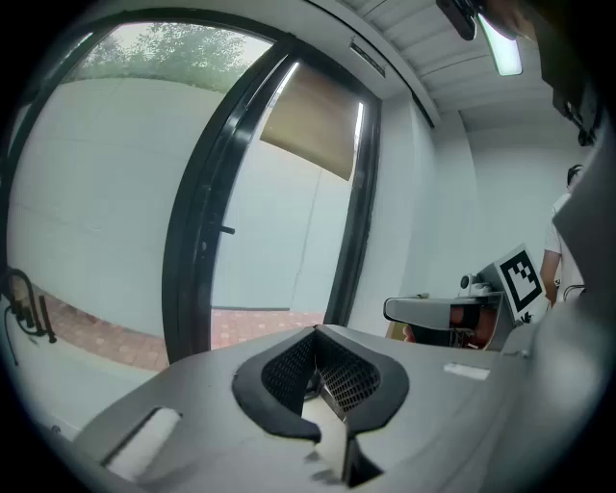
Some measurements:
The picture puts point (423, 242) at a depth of 70.9 cm.
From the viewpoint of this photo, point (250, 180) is 57.2 cm away.
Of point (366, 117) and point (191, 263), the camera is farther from point (366, 117).
